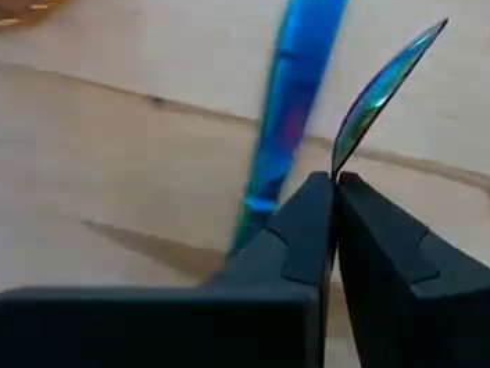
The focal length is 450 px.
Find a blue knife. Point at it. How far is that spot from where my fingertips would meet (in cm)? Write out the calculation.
Where the fingertips would meet: pixel (346, 199), depth ≈ 10.9 cm
Blue knife: pixel (313, 14), depth ≈ 16.8 cm
Forward = object depth − fingertip depth = 16.8 − 10.9 = 5.9 cm
Right of the fingertips ≈ -0.7 cm
Down from the fingertips ≈ -5.9 cm
Straight-line distance = √(forward² + right² + down²) = √(5.9² + (-0.7)² + (-5.9)²) = 8.4 cm
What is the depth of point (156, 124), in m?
0.160
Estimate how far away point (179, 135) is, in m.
0.159
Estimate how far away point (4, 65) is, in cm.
16.4
